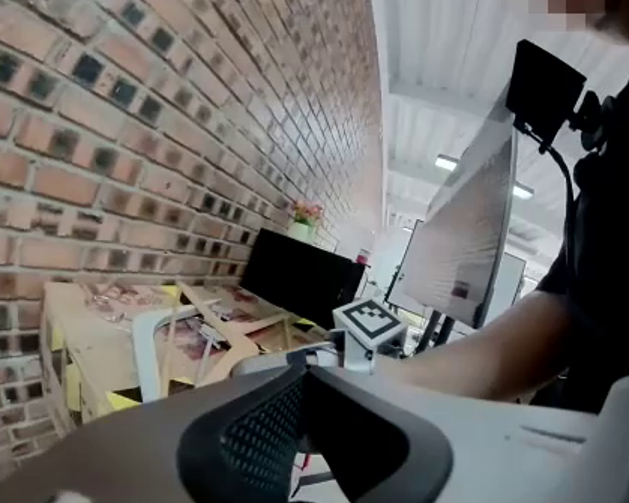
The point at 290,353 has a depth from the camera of 0.21 meters.
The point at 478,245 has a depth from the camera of 0.56 meters.
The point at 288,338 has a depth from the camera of 0.51 meters.
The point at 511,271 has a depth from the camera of 1.76 meters.
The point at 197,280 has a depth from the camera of 0.60 meters.
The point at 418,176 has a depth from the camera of 3.32 meters.
